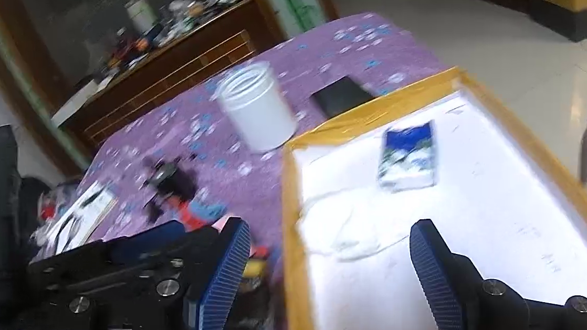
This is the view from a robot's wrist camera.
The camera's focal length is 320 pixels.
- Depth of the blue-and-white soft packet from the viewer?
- 30.7 cm
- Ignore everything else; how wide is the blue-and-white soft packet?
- 5.7 cm
